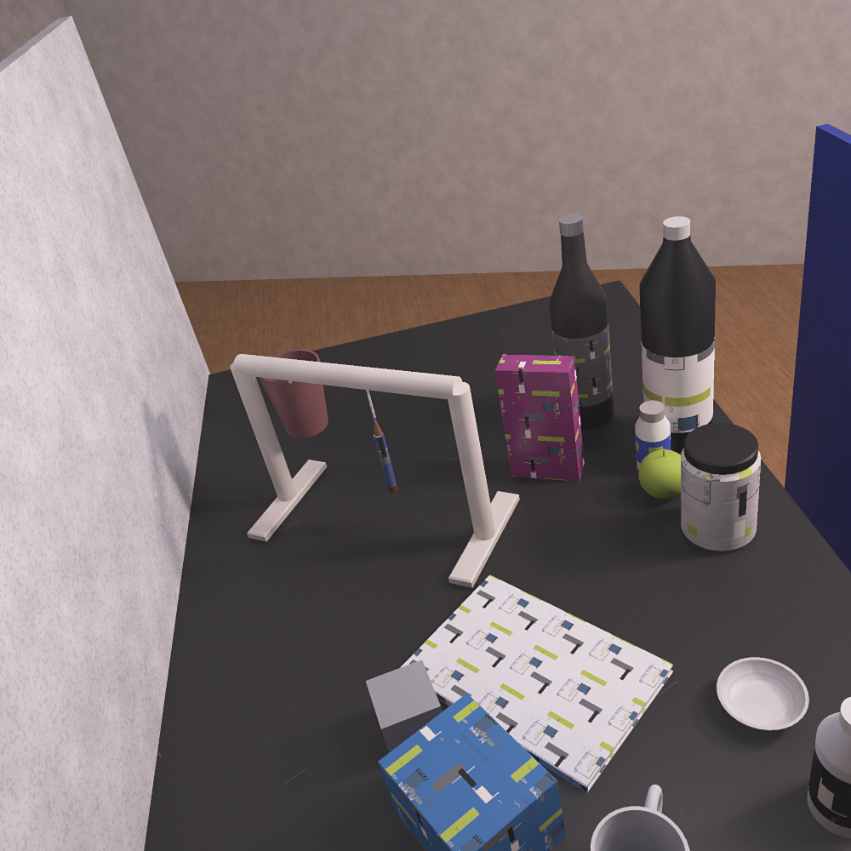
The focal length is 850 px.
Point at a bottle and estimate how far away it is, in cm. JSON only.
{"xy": [582, 325], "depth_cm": 110.0}
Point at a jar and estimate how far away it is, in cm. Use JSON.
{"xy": [720, 486], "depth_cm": 90.9}
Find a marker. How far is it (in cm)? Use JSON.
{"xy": [385, 458], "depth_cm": 103.5}
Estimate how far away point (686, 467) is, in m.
0.931
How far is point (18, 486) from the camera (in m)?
0.719
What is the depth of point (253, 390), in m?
1.065
